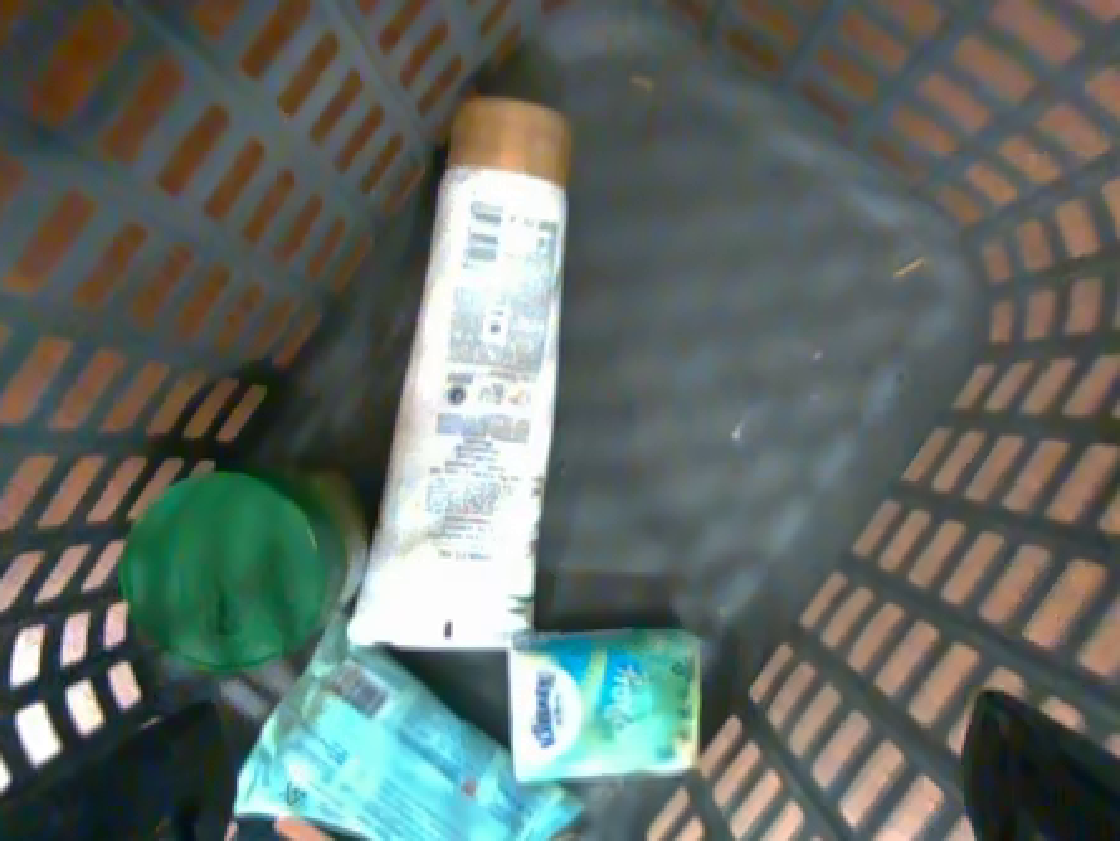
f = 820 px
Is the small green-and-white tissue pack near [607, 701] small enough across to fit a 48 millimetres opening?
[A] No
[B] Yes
A
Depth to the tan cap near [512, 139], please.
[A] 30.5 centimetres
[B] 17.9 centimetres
A
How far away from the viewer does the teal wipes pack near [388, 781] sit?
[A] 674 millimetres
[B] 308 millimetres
B
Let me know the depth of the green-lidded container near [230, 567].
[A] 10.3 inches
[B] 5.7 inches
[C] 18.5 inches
A
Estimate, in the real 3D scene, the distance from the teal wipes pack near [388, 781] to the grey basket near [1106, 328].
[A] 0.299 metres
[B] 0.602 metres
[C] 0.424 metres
A
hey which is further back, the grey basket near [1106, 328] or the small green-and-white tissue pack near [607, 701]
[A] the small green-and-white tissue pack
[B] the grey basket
A
